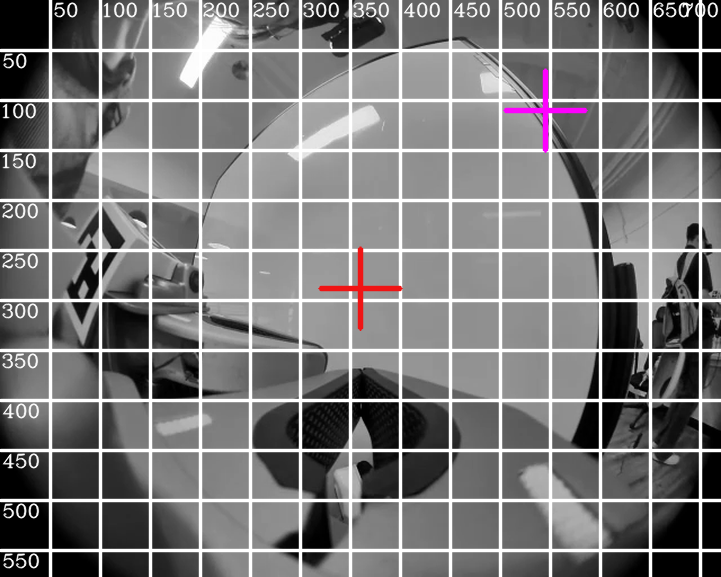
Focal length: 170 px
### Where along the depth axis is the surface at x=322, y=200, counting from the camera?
The range from the camera to the surface at x=322, y=200 is 219mm.

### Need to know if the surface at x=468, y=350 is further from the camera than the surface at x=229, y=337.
yes

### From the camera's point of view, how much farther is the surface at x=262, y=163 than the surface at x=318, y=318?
The surface at x=262, y=163 is more remote from the camera than the surface at x=318, y=318 by 168mm.

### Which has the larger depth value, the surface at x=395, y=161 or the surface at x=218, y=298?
Comparing how far the surface at x=395, y=161 and the surface at x=218, y=298 are from the camera, the farther is the surface at x=218, y=298.

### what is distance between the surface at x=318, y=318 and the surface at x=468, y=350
Straight-line distance, the surface at x=318, y=318 to the surface at x=468, y=350: 158mm.

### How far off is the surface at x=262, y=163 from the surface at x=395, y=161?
As the crow flies, the surface at x=395, y=161 to the surface at x=262, y=163 is 413mm.

